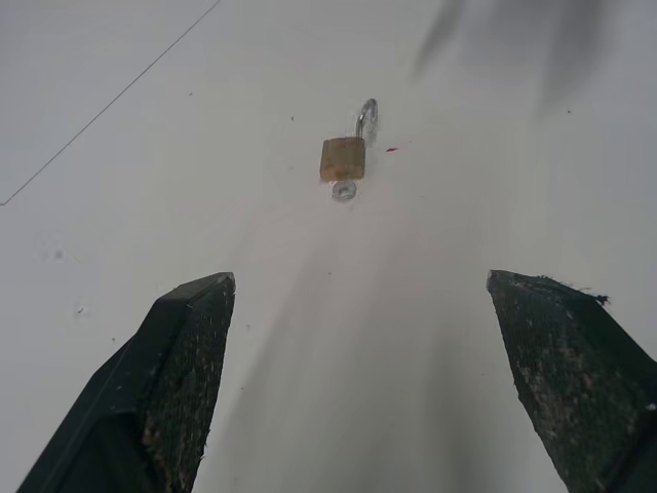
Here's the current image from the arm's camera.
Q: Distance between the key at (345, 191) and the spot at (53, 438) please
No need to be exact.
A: Approximately 0.17 m.
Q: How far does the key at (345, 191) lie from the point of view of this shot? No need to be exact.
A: 0.21 m.
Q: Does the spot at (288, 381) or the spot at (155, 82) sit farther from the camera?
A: The spot at (155, 82) is deeper.
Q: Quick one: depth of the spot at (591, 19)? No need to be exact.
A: Around 0.25 m.
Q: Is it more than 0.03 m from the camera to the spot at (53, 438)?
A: Yes.
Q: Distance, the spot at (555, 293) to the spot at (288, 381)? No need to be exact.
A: Approximately 0.12 m.
